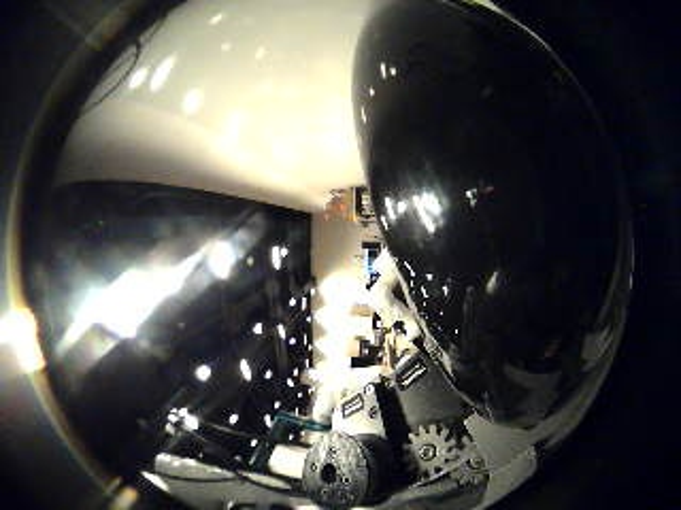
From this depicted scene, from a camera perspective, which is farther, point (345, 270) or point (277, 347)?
point (345, 270)

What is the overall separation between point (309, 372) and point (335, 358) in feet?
4.96

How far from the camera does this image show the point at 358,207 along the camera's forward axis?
2365 mm

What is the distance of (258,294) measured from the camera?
380.6cm

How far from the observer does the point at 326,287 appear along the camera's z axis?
5903 mm

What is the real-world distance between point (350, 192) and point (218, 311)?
339.3 centimetres

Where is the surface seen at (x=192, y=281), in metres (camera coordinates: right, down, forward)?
(-2.631, 0.549, 2.242)

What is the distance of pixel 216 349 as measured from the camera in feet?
8.14

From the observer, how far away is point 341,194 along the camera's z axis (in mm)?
2419

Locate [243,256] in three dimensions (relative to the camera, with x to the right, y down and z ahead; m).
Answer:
(-2.196, 0.112, 3.414)

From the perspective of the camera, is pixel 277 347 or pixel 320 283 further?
pixel 320 283

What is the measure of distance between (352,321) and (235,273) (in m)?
4.05

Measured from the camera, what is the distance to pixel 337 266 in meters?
5.76

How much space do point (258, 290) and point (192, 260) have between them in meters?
1.86

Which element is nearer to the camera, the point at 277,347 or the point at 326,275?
the point at 277,347

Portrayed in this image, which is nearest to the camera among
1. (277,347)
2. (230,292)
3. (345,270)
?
(230,292)

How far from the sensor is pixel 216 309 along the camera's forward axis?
8.701 ft

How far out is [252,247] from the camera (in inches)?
144.03

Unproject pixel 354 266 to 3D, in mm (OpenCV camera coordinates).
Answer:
(540, 531, 5497)

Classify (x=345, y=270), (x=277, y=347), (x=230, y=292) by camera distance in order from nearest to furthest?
(x=230, y=292) → (x=277, y=347) → (x=345, y=270)

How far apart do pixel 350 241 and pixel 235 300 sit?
12.999ft

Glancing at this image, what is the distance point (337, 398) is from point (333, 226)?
18.707 feet

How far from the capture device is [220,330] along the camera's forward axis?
2670 mm
